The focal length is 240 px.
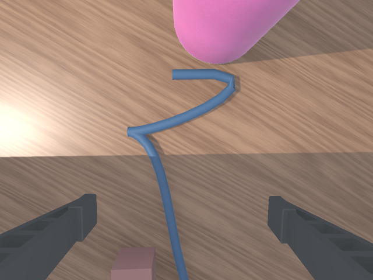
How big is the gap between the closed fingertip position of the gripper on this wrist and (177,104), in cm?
6.6

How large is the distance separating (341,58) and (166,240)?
16.5cm

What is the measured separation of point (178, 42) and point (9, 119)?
0.116 m

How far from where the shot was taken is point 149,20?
0.480ft

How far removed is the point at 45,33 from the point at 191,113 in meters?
0.102

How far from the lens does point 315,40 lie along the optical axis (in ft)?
0.496

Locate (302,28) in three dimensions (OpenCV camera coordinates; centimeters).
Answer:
(7.3, -7.1, 15.0)

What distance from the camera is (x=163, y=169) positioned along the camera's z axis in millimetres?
151

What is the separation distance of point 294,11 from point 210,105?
0.263ft

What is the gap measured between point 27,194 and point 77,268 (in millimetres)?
59

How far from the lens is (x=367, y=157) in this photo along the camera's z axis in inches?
6.27

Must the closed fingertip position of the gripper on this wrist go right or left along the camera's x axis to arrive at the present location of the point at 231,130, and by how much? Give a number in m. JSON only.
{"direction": "right", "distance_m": 0.031}

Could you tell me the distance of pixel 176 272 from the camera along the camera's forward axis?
0.530ft

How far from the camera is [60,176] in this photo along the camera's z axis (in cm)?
15.3

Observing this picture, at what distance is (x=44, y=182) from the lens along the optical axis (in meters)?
0.153

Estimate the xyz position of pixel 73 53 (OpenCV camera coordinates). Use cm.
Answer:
(-7.0, -5.3, 14.7)

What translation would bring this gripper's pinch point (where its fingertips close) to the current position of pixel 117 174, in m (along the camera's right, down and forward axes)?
(-0.043, -0.014, 0.031)

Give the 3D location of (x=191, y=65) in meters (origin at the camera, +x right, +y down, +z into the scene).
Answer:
(0.003, -0.047, 0.150)

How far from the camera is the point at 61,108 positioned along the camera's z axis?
149 mm

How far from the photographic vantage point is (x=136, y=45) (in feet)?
0.484

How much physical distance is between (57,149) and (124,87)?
2.29 inches

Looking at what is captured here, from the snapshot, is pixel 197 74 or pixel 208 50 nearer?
pixel 208 50

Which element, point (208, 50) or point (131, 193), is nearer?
point (208, 50)
